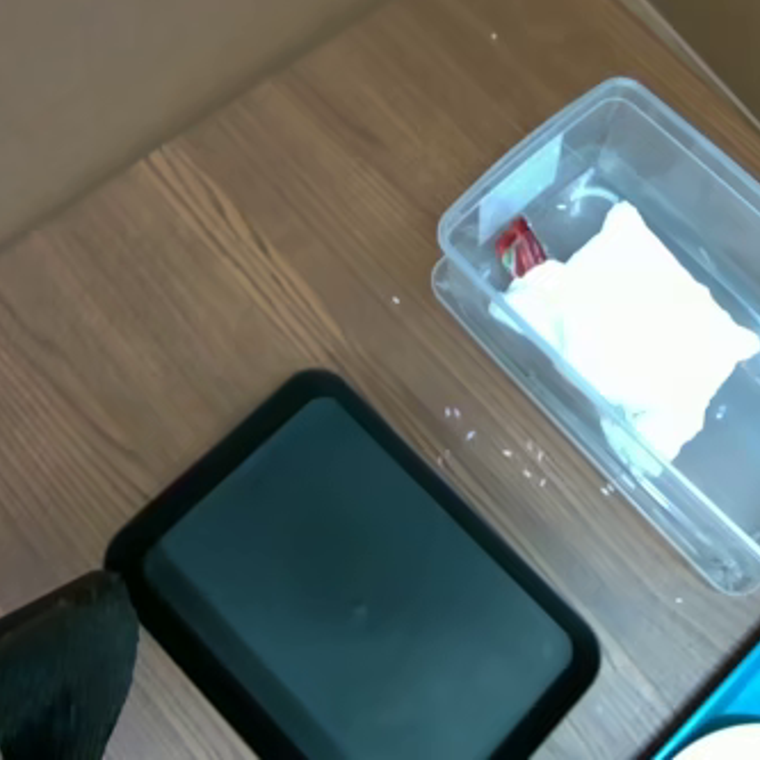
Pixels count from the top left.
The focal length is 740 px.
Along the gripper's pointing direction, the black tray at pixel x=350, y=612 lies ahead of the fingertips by 0.286 meters.
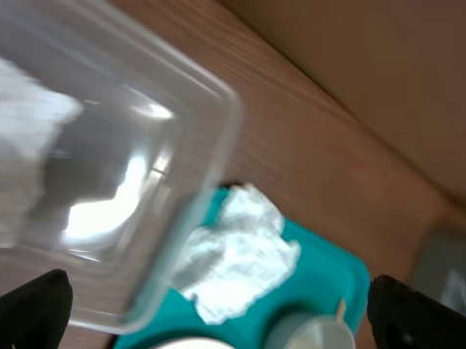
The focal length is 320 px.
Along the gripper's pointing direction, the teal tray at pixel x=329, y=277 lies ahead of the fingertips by 0.247 meters.
